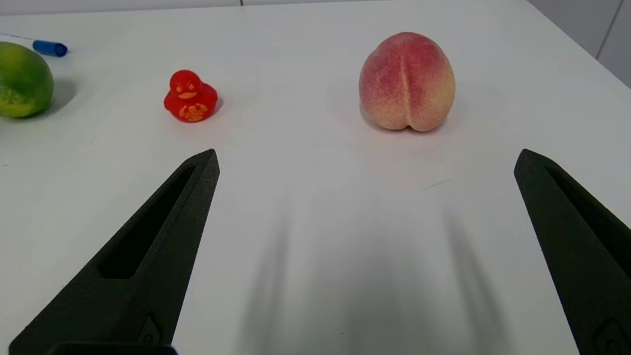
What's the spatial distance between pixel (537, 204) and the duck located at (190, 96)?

about 27 cm

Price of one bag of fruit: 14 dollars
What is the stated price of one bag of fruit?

One bag of fruit costs 14 dollars.

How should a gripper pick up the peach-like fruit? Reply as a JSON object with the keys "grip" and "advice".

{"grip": "gentle", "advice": "Close the fingers slowly around its sides and use light force to avoid bruising it."}

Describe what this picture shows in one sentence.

A dark two-fingered gripper reaches over a white table holding a peach, a small red rubber duck, a green fruit and part of a blue-capped pen.

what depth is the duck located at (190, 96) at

about 31 cm

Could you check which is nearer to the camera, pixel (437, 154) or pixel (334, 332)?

pixel (334, 332)

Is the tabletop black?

No, it's white.

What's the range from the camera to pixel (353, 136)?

about 30 cm

